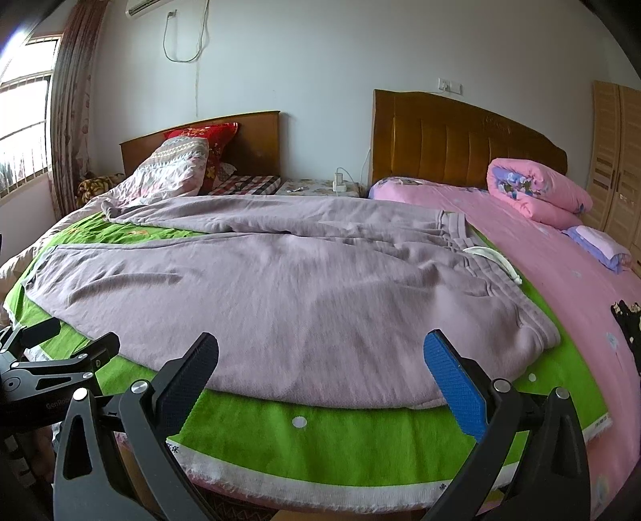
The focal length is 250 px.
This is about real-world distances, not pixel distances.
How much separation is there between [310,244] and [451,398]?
275 millimetres

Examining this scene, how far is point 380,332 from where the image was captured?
0.207 meters

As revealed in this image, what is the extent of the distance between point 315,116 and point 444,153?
0.887m

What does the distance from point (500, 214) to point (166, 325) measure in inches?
50.07

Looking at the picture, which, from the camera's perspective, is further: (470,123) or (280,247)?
(470,123)

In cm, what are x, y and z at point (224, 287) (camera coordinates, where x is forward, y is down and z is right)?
(25.4, 2.4, -10.4)

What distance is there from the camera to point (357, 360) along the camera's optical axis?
18.1 cm

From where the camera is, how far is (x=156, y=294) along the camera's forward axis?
231 millimetres

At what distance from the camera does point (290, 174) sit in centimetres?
164.7

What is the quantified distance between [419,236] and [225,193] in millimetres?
1198

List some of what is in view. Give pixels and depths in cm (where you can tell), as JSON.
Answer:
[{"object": "wardrobe", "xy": [617, 160]}, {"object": "pink sheet", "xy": [561, 281]}, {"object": "window", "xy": [24, 132]}, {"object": "white drawstring", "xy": [497, 261], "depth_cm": 30.0}, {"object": "rolled pink quilt", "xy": [537, 192]}, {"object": "wooden headboard", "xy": [461, 136], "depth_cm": 127.7}]

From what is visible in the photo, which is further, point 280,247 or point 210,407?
point 280,247

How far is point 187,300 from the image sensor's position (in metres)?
0.231

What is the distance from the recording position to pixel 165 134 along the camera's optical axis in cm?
141.0

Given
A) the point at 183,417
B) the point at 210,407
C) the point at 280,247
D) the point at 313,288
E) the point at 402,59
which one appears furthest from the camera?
the point at 402,59

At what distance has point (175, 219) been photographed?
0.416 m

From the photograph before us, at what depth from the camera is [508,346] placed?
0.564 ft

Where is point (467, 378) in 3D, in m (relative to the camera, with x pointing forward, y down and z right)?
(0.069, 0.039, 0.051)
